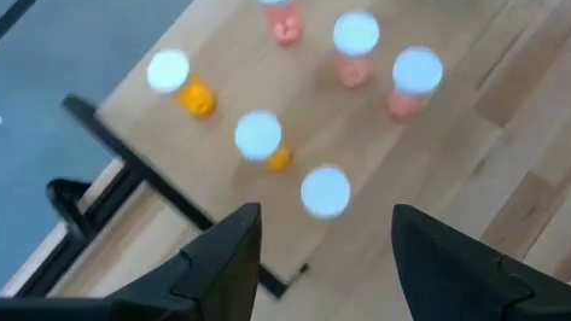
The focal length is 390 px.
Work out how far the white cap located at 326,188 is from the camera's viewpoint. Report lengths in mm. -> 211 mm
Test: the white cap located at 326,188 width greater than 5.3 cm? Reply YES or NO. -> NO
